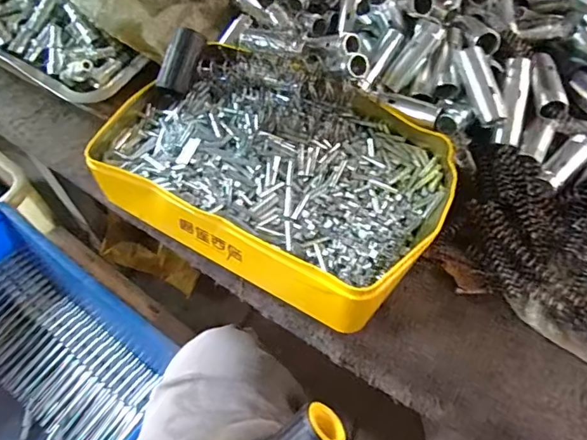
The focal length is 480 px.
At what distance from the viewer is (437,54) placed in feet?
1.47

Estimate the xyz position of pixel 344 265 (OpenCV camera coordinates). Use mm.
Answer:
(40, 35, 393)

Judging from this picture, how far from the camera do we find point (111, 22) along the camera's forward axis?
1.494 ft

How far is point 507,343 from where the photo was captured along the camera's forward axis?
1.237ft

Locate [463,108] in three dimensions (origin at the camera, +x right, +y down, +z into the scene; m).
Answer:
(0.150, -0.101, 0.423)

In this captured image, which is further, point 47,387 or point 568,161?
point 47,387

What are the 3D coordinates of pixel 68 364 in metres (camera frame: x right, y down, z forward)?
(-0.309, 0.195, 0.661)

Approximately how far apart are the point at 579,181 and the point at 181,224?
33.7 centimetres

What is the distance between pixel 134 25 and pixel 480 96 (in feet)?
1.09

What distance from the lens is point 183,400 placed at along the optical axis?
1.470 ft

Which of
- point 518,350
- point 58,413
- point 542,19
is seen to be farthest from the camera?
point 58,413

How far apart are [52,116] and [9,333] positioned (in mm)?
359

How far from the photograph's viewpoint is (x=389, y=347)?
0.39 m

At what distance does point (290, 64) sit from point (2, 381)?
57.4 cm

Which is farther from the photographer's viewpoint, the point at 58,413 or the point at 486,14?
the point at 58,413

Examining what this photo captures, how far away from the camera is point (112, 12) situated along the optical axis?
450 mm

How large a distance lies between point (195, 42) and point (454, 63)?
23.9 cm

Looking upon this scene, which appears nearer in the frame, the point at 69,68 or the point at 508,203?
the point at 508,203

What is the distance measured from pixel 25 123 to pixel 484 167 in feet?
1.47

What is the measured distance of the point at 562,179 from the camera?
0.41 meters

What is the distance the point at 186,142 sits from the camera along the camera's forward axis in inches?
16.74

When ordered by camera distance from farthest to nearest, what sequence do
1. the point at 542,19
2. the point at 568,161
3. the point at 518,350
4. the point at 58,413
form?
1. the point at 58,413
2. the point at 542,19
3. the point at 568,161
4. the point at 518,350

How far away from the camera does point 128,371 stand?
2.163 feet
